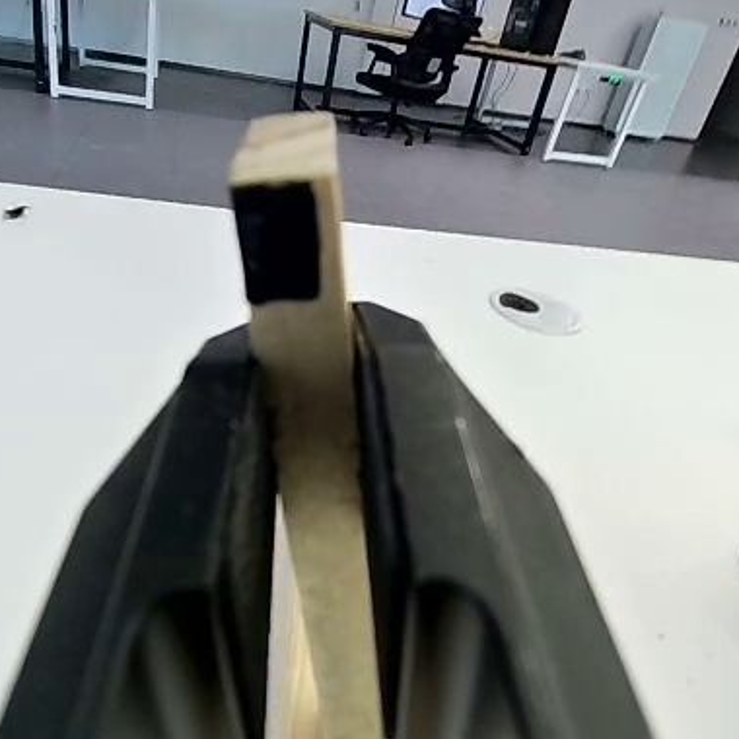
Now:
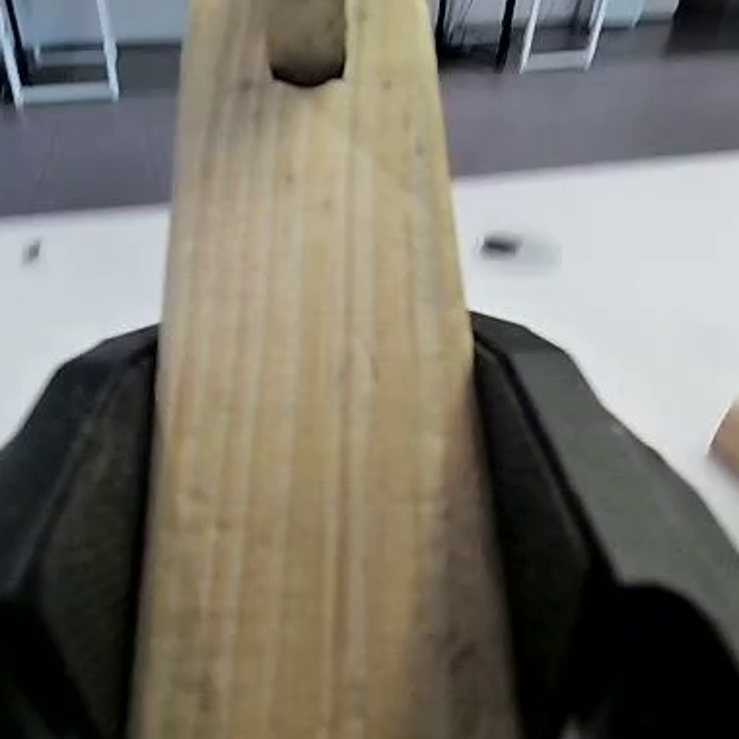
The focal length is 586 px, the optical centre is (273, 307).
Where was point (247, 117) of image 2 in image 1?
moved
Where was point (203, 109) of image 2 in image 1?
moved
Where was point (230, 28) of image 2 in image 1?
moved
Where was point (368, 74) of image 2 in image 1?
moved
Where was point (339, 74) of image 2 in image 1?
moved
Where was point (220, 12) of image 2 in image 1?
moved
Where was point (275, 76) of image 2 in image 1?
moved
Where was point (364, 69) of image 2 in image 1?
moved
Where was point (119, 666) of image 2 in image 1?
on the gripper
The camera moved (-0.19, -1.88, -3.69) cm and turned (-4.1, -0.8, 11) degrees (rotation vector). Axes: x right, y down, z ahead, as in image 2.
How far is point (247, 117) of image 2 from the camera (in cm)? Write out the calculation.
Match in image 1: it moved, so can't triangulate
Estimated depth ≈ 8.6 cm
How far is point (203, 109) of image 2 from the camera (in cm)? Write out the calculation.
Match in image 1: it moved, so can't triangulate
Estimated depth ≈ 8.8 cm
